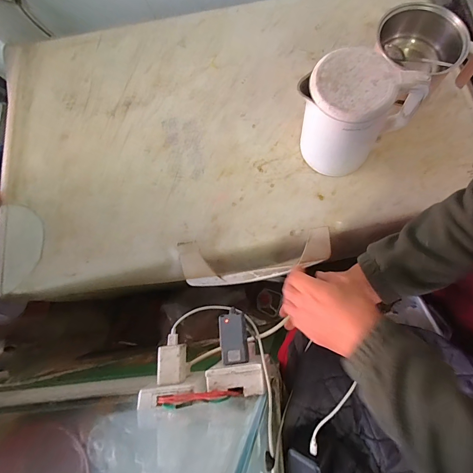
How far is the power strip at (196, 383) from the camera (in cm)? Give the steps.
Endpoints: (137, 394), (264, 378)
Real size ≈ 18.8 cm
Apparent size = √((264 - 137)² + (394 - 378)²) = 128 px
Focal length ≈ 300 px
Distance = focal length × real size / apparent size = 300 × 18.8 / 128 = 44.1 cm
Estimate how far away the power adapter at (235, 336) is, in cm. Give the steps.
Endpoints: (231, 308), (235, 365)
Real size ≈ 9.1 cm
Apparent size = √((235 - 231)² + (365 - 308)²) = 57 px
Distance = focal length × real size / apparent size = 300 × 9.1 / 57 = 47.9 cm
